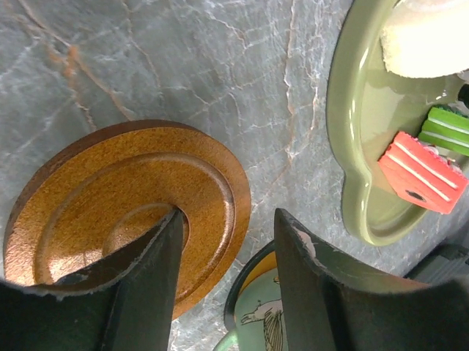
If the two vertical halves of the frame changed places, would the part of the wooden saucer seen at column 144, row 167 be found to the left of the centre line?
no
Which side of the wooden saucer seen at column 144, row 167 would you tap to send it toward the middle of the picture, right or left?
left
